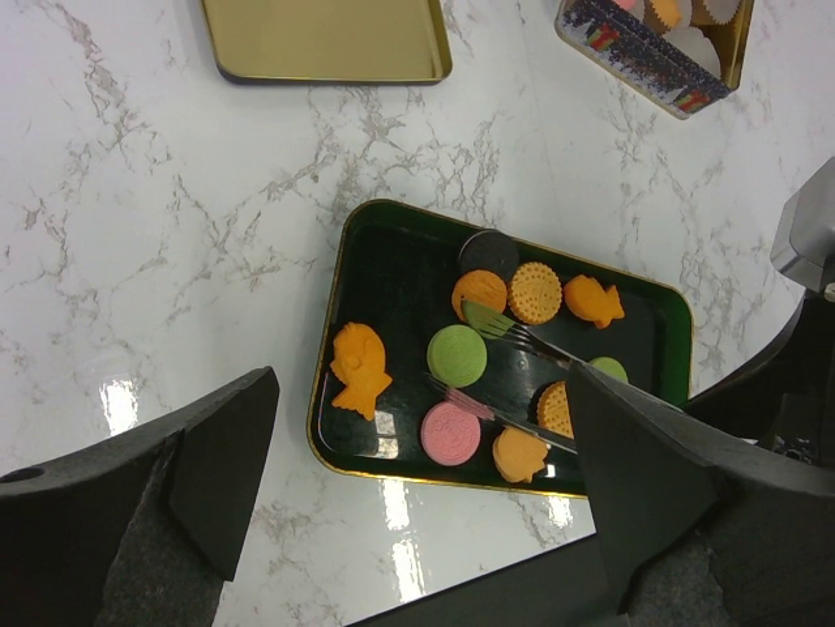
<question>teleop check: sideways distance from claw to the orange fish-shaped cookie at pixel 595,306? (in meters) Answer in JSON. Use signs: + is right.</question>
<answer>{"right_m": 0.137}</answer>
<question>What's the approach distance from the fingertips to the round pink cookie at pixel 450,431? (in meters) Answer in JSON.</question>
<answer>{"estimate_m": 0.085}</answer>
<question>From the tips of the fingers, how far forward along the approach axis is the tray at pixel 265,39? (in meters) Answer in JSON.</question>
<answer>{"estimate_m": 0.288}</answer>
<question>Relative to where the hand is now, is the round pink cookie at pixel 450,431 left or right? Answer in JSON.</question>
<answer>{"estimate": "right"}</answer>
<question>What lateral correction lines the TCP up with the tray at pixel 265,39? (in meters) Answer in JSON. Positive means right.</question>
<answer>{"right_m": -0.108}</answer>
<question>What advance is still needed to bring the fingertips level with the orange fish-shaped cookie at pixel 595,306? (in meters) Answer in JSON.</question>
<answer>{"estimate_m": 0.183}</answer>
